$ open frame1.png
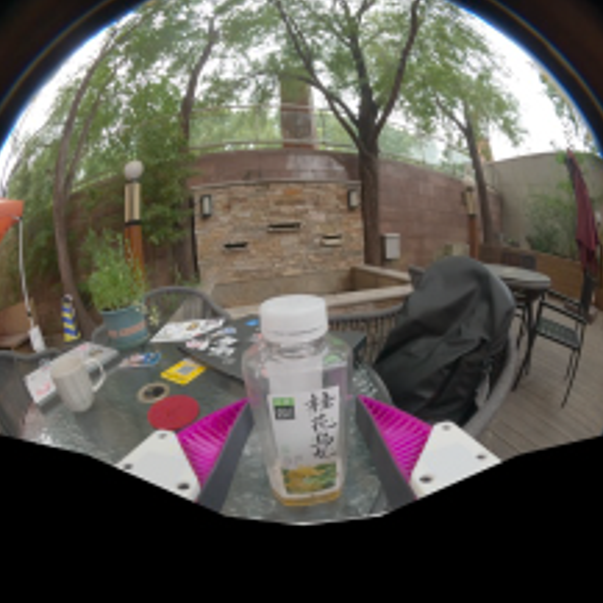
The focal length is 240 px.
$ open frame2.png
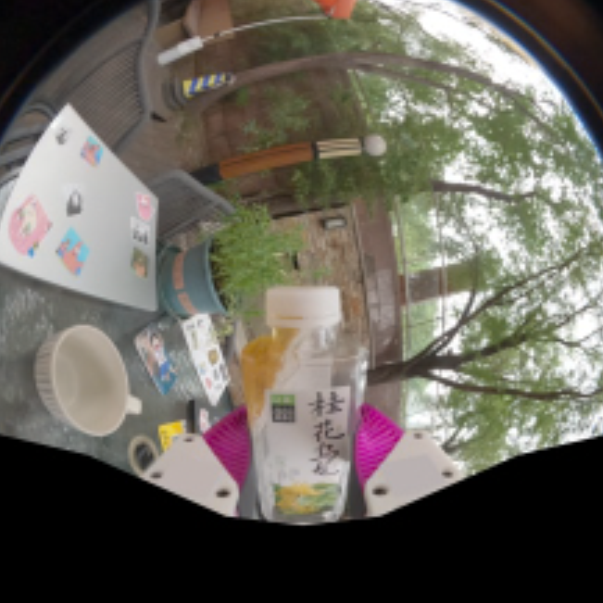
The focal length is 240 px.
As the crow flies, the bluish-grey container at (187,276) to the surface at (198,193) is 0.44m.
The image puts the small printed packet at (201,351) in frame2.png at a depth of 0.52m.
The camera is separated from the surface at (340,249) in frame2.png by 3.24m.
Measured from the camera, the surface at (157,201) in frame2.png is 0.38m away.
